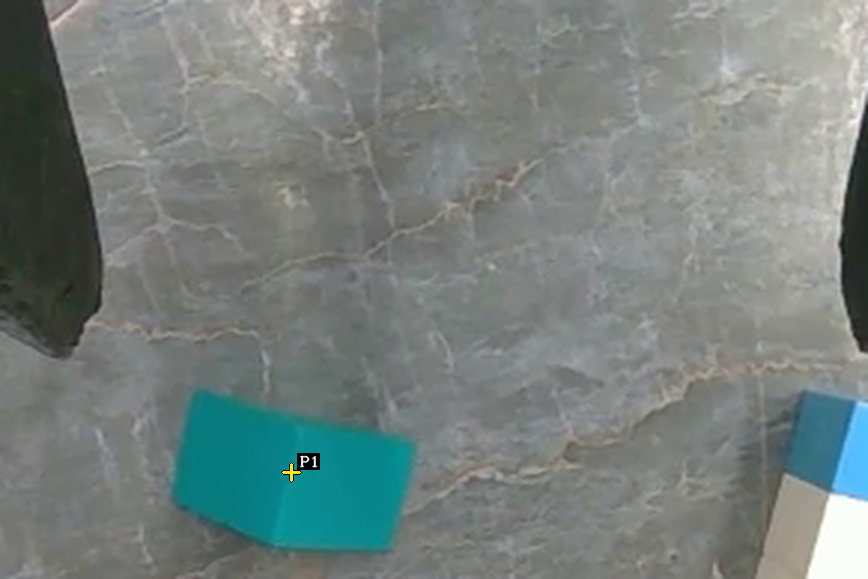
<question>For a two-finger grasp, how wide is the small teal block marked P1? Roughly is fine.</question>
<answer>1 inch</answer>
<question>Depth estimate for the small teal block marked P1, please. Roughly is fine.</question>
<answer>10 inches</answer>
